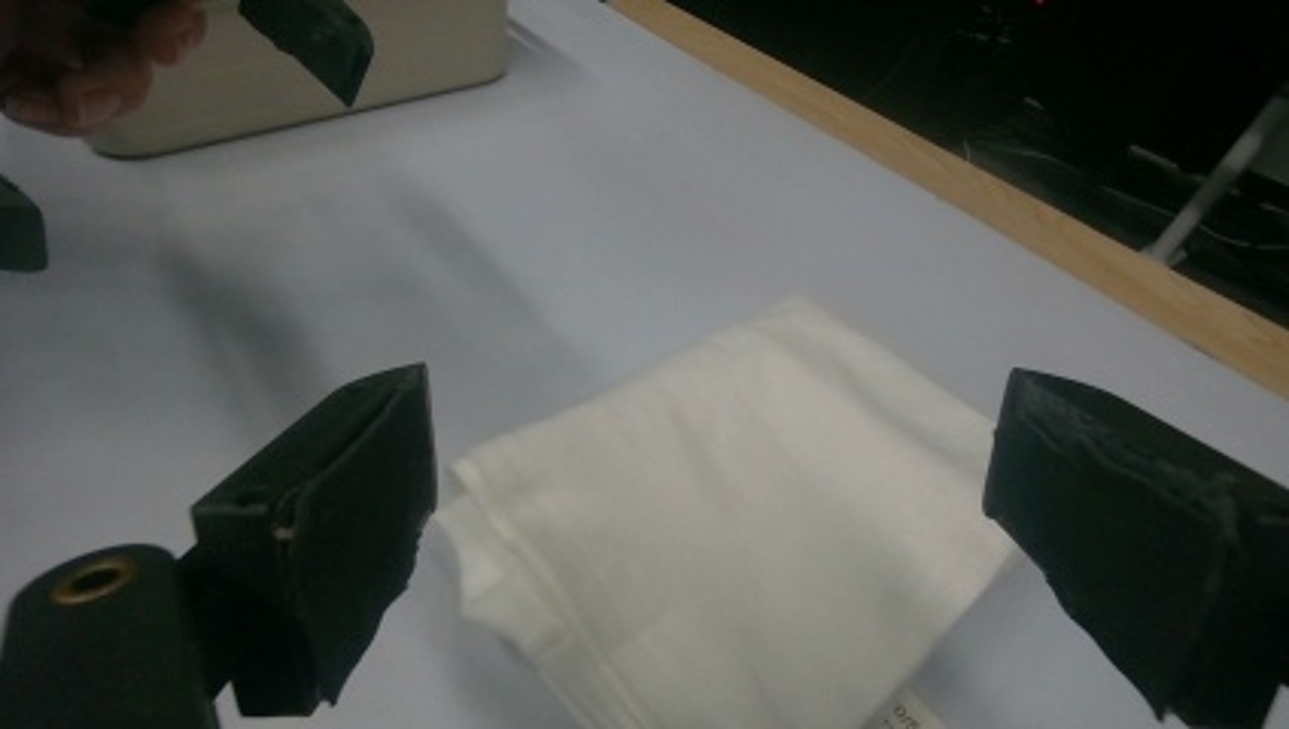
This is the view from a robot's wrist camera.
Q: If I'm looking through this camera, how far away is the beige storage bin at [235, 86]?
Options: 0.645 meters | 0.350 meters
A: 0.350 meters
